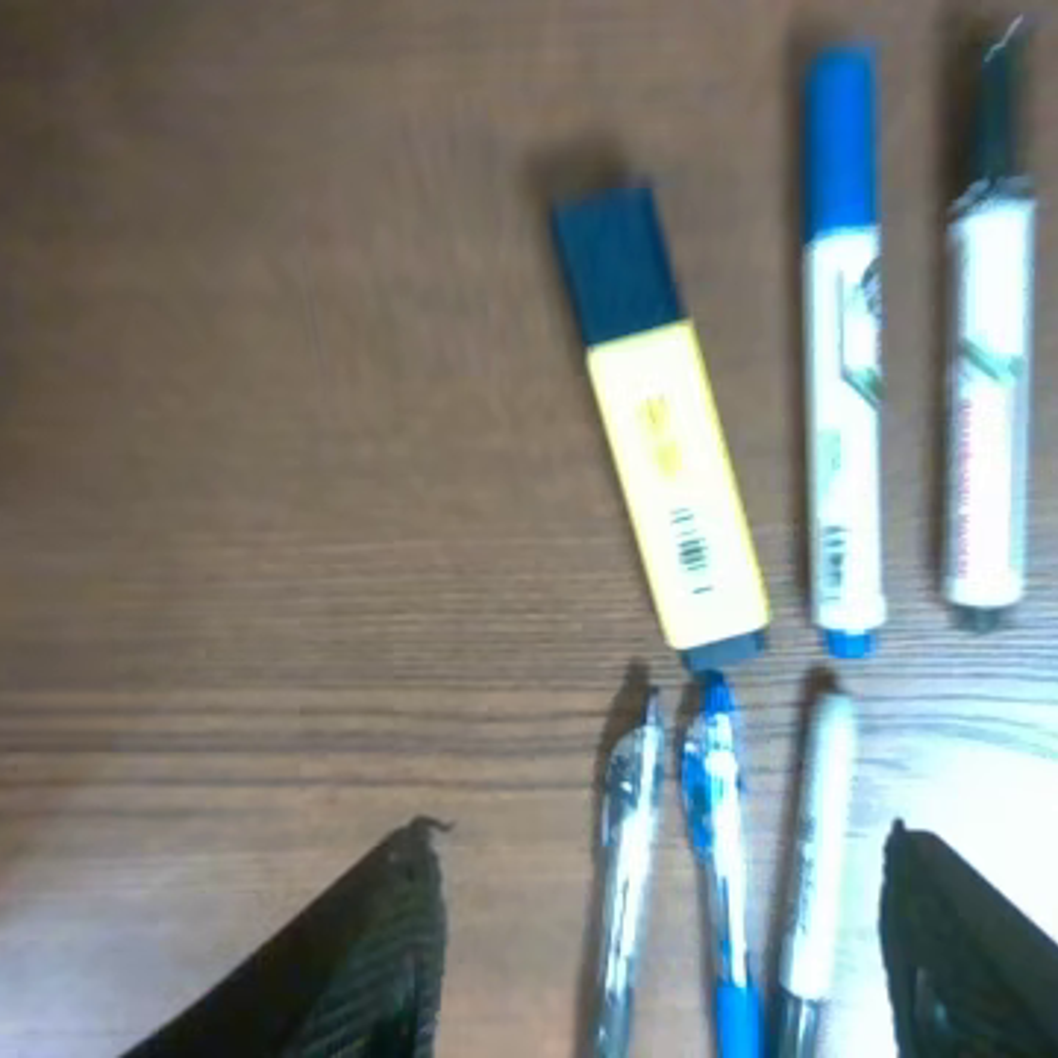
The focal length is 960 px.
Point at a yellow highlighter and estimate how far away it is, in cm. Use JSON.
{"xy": [627, 304], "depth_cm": 21.3}
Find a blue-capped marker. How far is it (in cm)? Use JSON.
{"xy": [841, 289], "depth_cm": 21.6}
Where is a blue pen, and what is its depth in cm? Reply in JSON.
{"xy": [712, 765], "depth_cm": 24.7}
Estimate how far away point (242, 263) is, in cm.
22.6
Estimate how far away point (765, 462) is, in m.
0.238
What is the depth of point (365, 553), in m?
0.241
